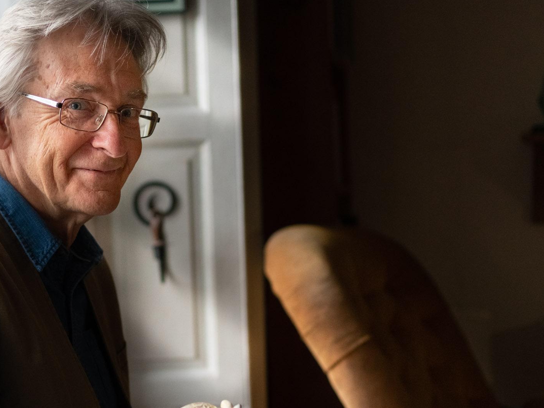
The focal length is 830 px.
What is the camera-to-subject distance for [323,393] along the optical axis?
2.53m

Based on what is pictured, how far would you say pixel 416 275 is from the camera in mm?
2134

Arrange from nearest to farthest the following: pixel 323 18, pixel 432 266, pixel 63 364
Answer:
pixel 63 364 → pixel 323 18 → pixel 432 266

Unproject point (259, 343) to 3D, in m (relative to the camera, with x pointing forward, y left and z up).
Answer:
(2.02, 0.03, -0.34)

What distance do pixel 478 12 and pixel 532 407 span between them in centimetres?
146

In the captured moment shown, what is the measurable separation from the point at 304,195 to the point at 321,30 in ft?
1.62

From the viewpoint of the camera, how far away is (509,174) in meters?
3.02

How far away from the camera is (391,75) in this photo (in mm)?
3084

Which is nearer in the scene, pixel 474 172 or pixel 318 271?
pixel 318 271

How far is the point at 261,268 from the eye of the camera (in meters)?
2.10

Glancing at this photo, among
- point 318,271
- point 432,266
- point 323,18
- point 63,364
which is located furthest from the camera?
point 432,266

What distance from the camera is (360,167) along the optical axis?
3092 millimetres

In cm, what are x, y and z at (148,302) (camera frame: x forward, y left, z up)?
(195, 29, -23)

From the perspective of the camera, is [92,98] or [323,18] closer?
[92,98]

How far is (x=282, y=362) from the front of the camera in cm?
249

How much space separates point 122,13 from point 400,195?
210 cm

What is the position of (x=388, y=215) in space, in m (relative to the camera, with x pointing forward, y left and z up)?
(3.08, -0.42, -0.05)

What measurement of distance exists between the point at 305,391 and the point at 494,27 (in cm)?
143

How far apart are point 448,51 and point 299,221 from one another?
0.89 metres

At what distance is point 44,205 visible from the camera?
106 cm

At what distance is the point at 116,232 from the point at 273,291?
397 mm

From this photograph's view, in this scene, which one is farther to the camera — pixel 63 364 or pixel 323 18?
pixel 323 18

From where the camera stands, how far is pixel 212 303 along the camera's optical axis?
6.48 ft
